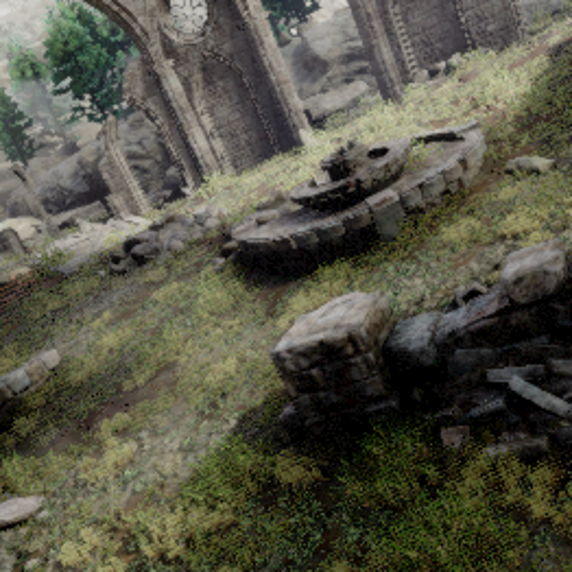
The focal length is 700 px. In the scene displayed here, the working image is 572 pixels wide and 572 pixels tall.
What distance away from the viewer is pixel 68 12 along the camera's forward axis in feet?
211

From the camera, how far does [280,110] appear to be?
28717mm

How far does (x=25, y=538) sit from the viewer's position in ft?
36.0

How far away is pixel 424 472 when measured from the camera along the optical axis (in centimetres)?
767

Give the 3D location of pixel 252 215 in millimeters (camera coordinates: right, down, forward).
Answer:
(-848, -1756, 19656)

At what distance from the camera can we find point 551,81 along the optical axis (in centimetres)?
1749

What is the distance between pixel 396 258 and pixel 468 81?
11574mm

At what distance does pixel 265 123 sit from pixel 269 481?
22.0 meters

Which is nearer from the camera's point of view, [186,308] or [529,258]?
[529,258]

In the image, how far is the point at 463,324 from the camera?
8353 millimetres

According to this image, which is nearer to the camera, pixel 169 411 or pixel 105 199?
pixel 169 411

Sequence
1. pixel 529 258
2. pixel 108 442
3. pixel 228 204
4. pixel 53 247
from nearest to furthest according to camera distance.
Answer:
1. pixel 529 258
2. pixel 108 442
3. pixel 228 204
4. pixel 53 247

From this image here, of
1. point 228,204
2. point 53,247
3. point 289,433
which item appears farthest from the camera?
point 53,247

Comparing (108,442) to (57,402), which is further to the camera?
(57,402)

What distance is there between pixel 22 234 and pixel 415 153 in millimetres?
39395

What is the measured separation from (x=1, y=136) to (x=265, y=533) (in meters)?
60.8

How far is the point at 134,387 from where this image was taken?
572 inches

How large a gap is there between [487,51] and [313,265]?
47.0 ft

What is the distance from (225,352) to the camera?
13.9 meters

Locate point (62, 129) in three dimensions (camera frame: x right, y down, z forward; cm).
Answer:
(-2065, -1381, 7127)

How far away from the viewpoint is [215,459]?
935 cm

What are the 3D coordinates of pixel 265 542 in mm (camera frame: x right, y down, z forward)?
(-245, 3013, 7827)

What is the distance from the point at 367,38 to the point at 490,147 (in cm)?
1199
